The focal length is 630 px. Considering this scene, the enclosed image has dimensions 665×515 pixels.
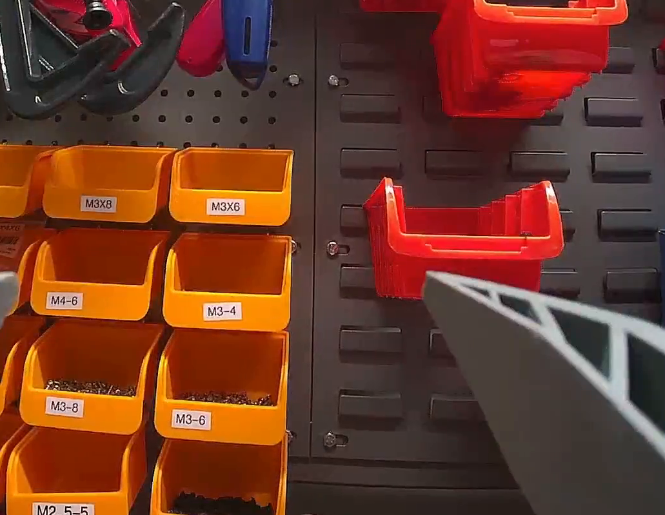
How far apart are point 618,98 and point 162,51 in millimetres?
408

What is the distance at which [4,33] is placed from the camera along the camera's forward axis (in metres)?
0.42

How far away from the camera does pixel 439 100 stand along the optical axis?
1.850 feet

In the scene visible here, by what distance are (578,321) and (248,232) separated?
440 millimetres

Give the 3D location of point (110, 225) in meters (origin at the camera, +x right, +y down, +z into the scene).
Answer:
(-0.181, -0.020, 0.508)

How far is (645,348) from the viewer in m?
0.08

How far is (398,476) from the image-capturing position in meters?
0.53

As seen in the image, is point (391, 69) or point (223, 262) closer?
point (223, 262)

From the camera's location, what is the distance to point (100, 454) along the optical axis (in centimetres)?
46.9

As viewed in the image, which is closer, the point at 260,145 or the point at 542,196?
the point at 542,196

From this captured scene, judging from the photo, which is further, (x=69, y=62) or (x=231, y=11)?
(x=231, y=11)

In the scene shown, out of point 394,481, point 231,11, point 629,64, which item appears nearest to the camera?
point 231,11

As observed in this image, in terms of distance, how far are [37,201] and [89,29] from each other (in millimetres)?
149

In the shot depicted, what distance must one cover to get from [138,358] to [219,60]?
0.822 feet

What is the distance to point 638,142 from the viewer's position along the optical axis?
570 mm

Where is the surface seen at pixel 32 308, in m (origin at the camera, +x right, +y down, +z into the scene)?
(-0.217, 0.045, 0.446)

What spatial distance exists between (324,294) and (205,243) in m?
0.11

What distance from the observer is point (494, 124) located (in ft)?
1.85

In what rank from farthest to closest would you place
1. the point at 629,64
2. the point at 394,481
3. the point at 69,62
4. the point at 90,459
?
1. the point at 629,64
2. the point at 394,481
3. the point at 90,459
4. the point at 69,62

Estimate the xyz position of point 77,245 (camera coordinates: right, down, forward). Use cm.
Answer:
(-20.6, -0.3, 49.8)

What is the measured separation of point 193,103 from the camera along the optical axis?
553 millimetres

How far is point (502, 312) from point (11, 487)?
0.45 m

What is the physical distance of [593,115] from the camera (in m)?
0.57
